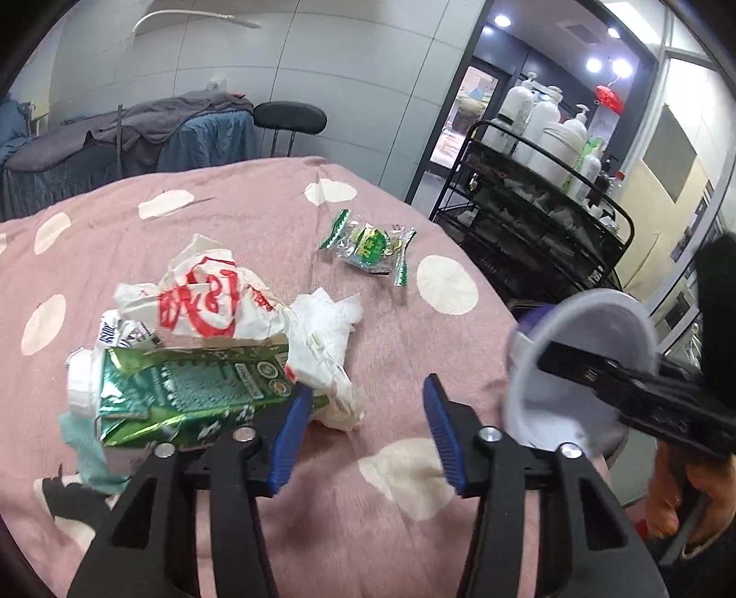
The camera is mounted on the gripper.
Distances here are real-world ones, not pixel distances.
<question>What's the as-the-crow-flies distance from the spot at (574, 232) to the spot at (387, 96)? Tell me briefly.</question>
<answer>35.3 in or so.</answer>
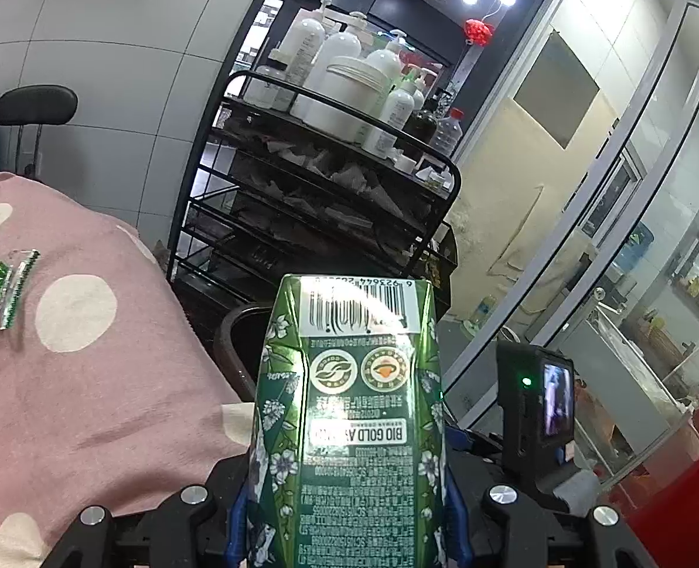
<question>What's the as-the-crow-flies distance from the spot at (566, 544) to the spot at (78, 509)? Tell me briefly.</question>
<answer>7.4 in or so.</answer>
